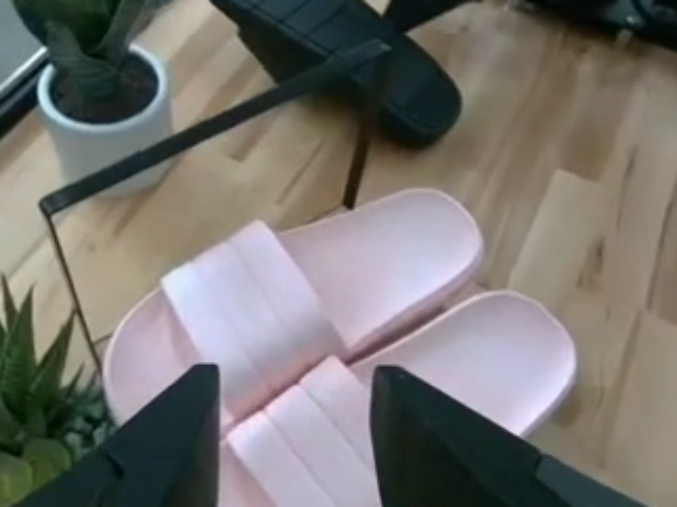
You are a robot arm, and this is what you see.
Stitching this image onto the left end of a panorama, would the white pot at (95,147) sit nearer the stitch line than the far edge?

no

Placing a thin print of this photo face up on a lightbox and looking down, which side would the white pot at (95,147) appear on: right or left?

left

